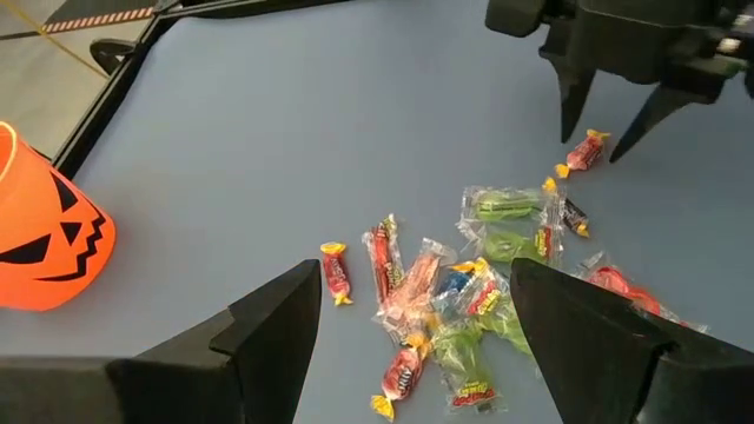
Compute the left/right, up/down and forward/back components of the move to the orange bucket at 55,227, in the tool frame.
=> Left by 11.0 in; down by 2.4 in; forward by 7.6 in
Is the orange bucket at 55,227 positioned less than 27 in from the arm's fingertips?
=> Yes
